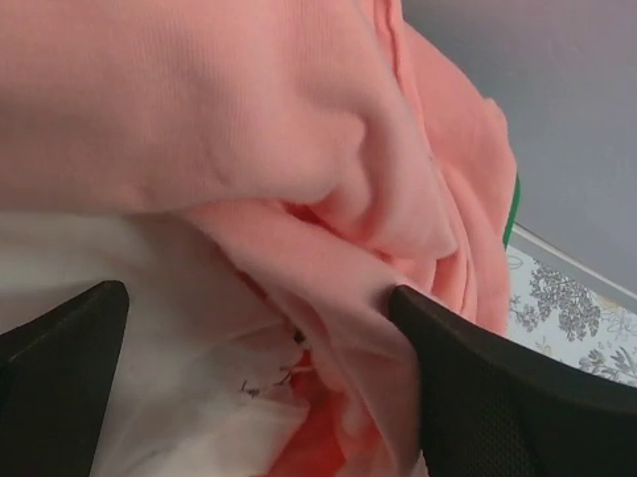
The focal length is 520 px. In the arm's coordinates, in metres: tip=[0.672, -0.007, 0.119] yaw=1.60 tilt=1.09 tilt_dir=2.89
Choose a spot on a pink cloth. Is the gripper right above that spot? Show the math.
Pink cloth: pixel (212, 68)
Where the gripper would land: (254, 294)
Error right in the picture ≈ -0.038 m
Error up in the picture ≈ 0.035 m
Picture right, in the arm's axes = (cos(yaw), sin(yaw)) = (cos(1.60), sin(1.60)) = (-0.029, 1.000)
Picture up, in the arm's axes = (-sin(yaw), cos(yaw)) = (-1.000, -0.029)
Move = error right × picture right + error up × picture up = -0.038 × (-0.029, 1.000) + 0.035 × (-1.000, -0.029) = (-0.034, -0.039) m
Target = tip + move = (0.672, -0.007) + (-0.034, -0.039) = (0.638, -0.046) m
Distance to move = √((-0.034)² + (-0.039)²) = 0.052 m
Lined up (within 0.02 m)? 0.052 ≥ 0.02, so no
